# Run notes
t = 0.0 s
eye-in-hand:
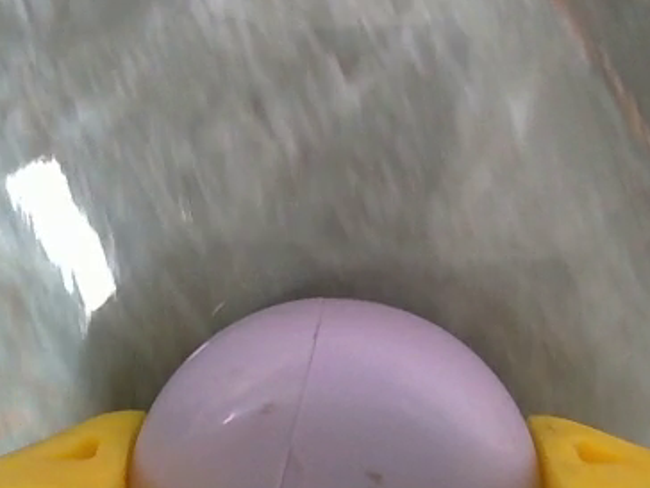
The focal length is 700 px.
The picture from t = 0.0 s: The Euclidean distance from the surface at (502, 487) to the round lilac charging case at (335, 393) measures 0.8 inches.
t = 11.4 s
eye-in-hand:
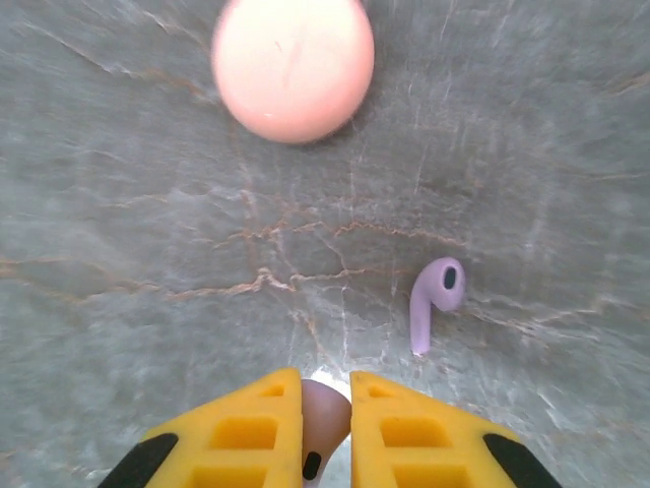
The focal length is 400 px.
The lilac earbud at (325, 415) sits 3.3 inches from the camera.
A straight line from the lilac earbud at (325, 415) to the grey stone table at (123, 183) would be 4.7 inches long.
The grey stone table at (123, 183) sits 6.0 inches from the camera.
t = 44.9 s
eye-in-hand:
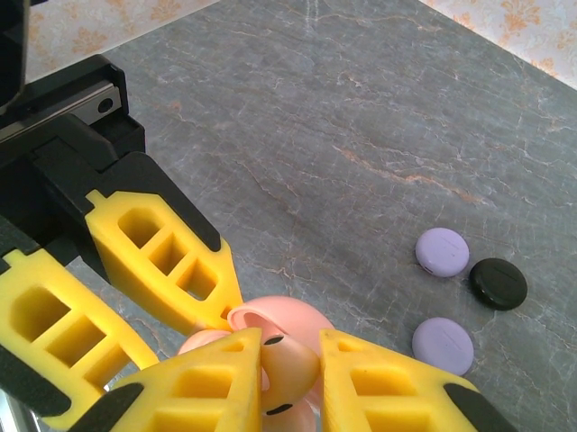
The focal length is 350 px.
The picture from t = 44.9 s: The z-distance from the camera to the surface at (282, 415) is 3.8 inches.
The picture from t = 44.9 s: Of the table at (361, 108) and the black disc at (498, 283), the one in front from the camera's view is the black disc.
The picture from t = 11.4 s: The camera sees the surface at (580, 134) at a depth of 4.4 inches.
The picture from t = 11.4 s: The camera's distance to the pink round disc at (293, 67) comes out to 4.4 inches.
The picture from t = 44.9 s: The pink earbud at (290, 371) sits 3.4 inches from the camera.
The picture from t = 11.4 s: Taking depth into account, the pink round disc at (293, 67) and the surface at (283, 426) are 3.6 inches apart.
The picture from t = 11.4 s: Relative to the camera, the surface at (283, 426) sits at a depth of 2.6 inches.
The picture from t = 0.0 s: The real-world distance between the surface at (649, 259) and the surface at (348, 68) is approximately 1.9 inches.
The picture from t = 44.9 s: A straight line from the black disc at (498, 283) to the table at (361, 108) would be 10.3 inches long.
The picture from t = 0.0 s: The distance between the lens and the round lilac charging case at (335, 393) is 3.0 inches.
